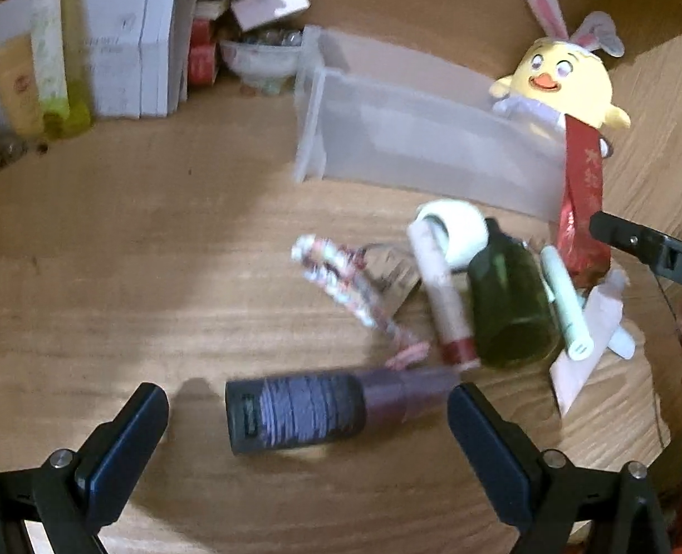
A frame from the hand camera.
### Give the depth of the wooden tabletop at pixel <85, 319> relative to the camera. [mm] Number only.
126

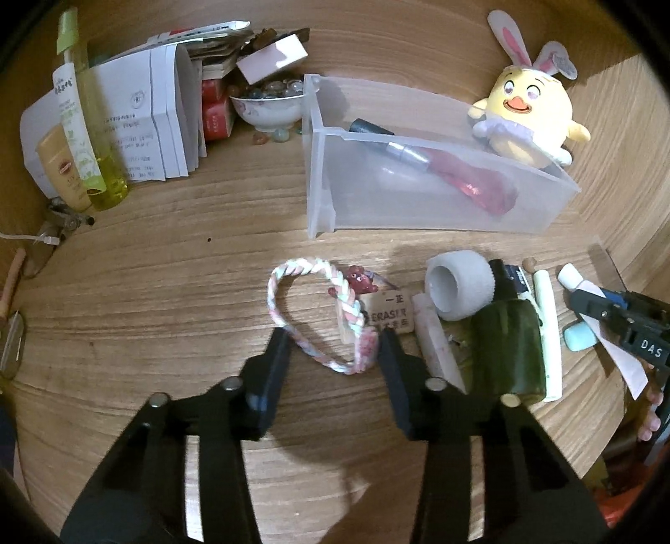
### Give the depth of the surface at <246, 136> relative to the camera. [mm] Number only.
261

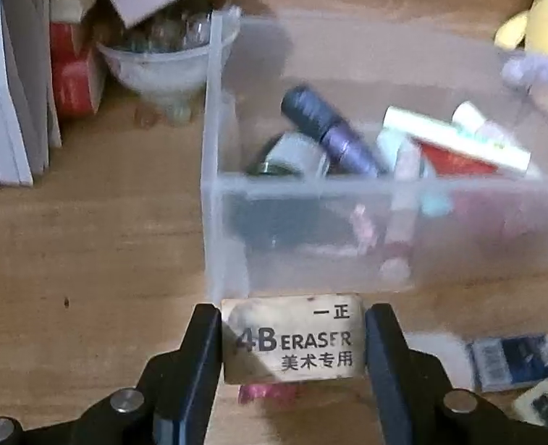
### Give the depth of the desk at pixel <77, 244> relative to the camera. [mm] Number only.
222

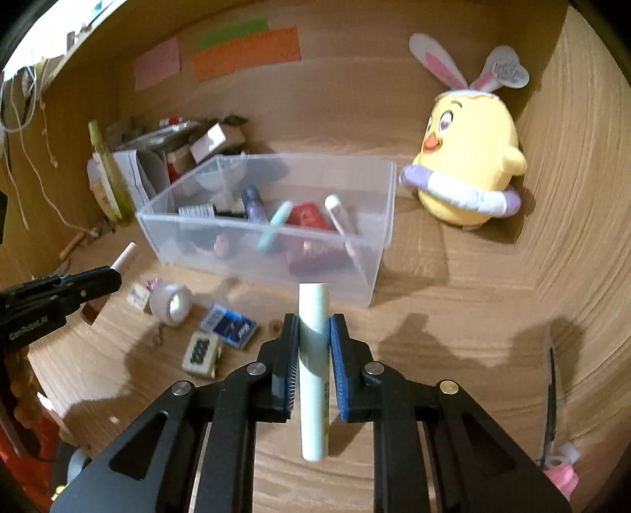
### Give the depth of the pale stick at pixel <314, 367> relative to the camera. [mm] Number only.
104

